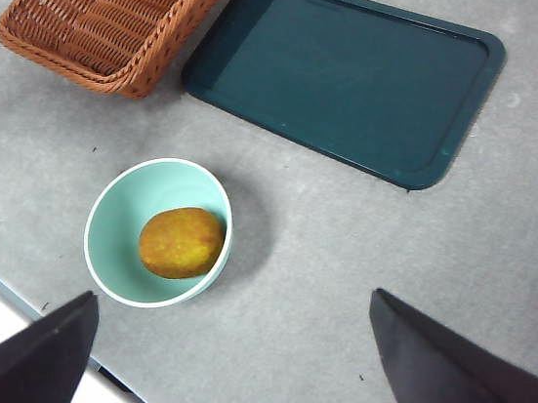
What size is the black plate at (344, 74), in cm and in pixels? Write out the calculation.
True size ≈ 27.2 cm
Edges: (220, 15), (473, 122)
Apparent size = √((473 − 220)² + (122 − 15)²) = 275 px
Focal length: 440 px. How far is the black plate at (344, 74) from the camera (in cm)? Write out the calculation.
Depth = focal length × true size ÷ apparent size = 440 × 27.2 ÷ 275 = 43.5 cm
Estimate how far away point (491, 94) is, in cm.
37.5
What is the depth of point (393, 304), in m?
0.108
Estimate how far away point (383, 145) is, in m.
0.376
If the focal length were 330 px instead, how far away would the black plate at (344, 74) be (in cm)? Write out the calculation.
Depth = focal length × true size ÷ apparent size = 330 × 27.2 ÷ 275 = 32.6 cm
